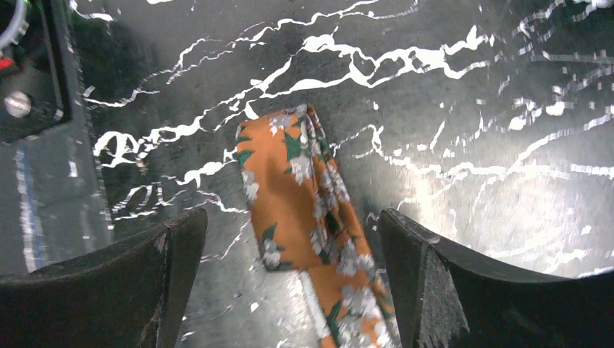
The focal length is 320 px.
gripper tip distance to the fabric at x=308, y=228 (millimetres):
18
